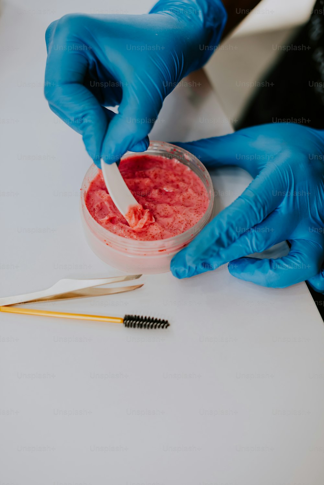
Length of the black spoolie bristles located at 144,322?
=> 0.9 in
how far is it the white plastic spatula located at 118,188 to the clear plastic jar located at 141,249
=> 1.4 in
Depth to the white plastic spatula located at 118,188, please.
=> 11.9 in
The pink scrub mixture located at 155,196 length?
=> 2.8 in
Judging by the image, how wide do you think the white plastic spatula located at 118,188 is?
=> 0.4 in
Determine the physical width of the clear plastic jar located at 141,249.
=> 3.0 in
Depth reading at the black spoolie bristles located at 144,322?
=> 11.2 in
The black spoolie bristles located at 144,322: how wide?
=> 0.2 in
